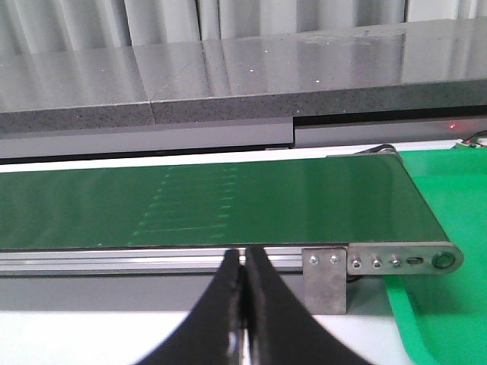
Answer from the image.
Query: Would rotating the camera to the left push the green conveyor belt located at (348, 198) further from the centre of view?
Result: Yes.
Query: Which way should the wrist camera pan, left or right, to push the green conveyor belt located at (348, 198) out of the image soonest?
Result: Left.
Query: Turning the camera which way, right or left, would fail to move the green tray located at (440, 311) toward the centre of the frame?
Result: Left.
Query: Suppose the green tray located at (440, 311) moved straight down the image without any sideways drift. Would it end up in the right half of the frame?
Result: Yes.
